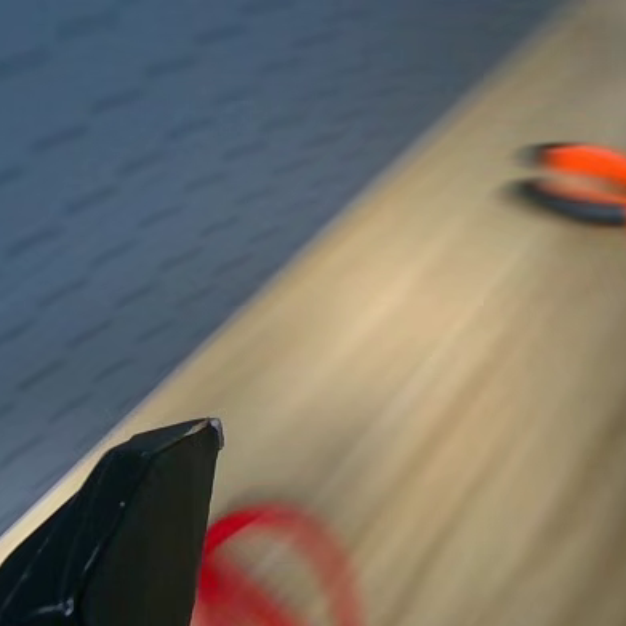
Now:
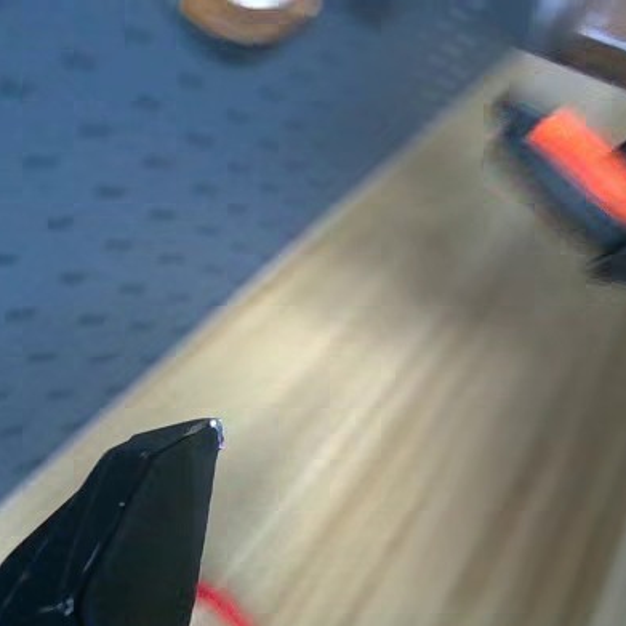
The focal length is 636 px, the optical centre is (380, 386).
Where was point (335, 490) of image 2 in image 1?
[419, 427]
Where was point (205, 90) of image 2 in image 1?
[272, 18]
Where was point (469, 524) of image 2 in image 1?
[560, 463]
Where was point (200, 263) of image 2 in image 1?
[283, 201]
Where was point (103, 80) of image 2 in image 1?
[164, 16]
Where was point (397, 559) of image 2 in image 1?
[481, 497]
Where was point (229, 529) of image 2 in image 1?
[314, 463]
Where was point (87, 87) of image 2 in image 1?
[148, 24]
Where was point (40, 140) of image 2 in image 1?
[108, 82]
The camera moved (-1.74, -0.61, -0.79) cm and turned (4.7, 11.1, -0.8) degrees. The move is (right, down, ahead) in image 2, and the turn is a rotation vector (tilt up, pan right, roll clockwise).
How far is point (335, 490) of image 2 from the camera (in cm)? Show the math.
Match in image 1: (419, 427)
Lens distortion: small
Without the rotation = (419, 427) rotated by (-4.7, -11.1, 0.8) degrees = (294, 480)
Disparity in x = 294 - 335 = -41 px
Pixels from centre = 294 - 380 = -86 px
Depth = (focal length * move right - pixels from centre * move ahead) / disparity = (636 * (-1.74) - (-86) * (-0.79)) / (-41) = (-1106.64 - 67.94) / (-41) = -1174.58 / (-41) = 28.6 cm
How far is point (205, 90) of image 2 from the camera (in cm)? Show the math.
Match in image 1: (272, 18)
Lens distortion: small
Without the rotation = (272, 18) rotated by (-4.7, -11.1, 0.8) degrees = (152, 66)
Disparity in x = 152 - 205 = -53 px
Pixels from centre = 152 - 380 = -228 px
Depth = (focal length * move right - pixels from centre * move ahead) / disparity = (636 * (-1.74) - (-228) * (-0.79)) / (-53) = (-1106.64 - 180.12) / (-53) = -1286.76 / (-53) = 24.3 cm
